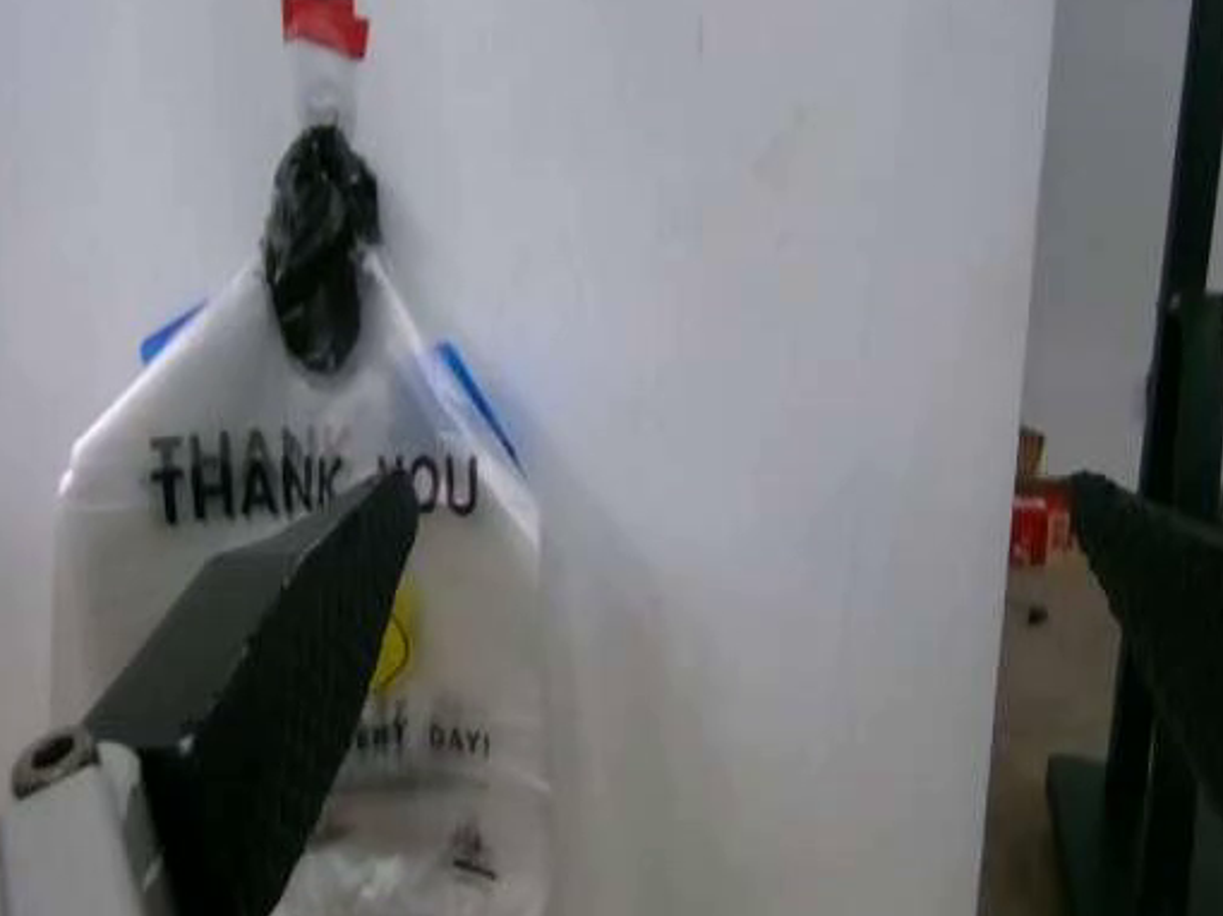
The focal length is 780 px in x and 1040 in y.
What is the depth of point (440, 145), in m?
0.547
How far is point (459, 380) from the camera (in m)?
0.518
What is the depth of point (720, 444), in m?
0.575
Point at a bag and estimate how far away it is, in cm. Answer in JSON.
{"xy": [305, 384], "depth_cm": 54.0}
